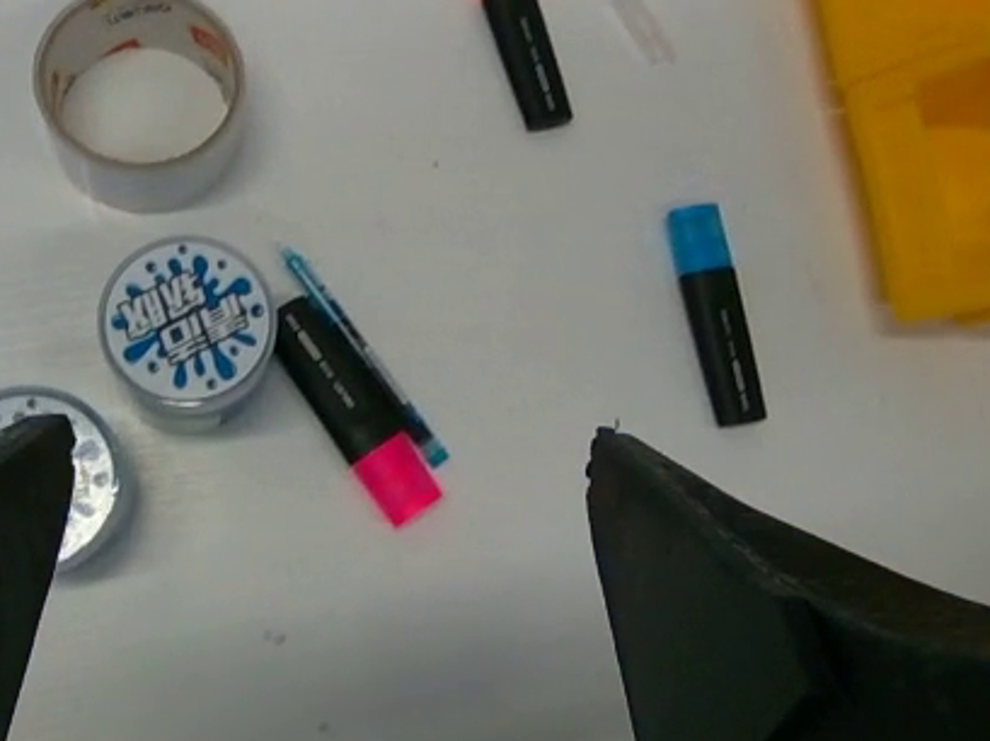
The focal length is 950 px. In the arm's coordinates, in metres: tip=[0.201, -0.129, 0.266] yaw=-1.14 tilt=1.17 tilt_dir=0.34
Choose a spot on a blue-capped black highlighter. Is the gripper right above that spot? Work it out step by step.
Blue-capped black highlighter: at (698, 243)
Where the gripper would land: (225, 543)
Error right in the picture ≈ 0.211 m
Error up in the picture ≈ 0.138 m
Picture right, in the arm's axes = (cos(yaw), sin(yaw)) = (cos(-1.14), sin(-1.14)) = (0.418, -0.909)
Picture up, in the arm's axes = (-sin(yaw), cos(yaw)) = (0.909, 0.418)
Move = error right × picture right + error up × picture up = 0.211 × (0.418, -0.909) + 0.138 × (0.909, 0.418) = (0.214, -0.134) m
Goal = tip + move = (0.201, -0.129) + (0.214, -0.134) = (0.415, -0.263) m
Distance to move = √(0.214² + (-0.134)²) = 0.252 m
Lined up (within 0.02 m)? 0.252 ≥ 0.02, so no
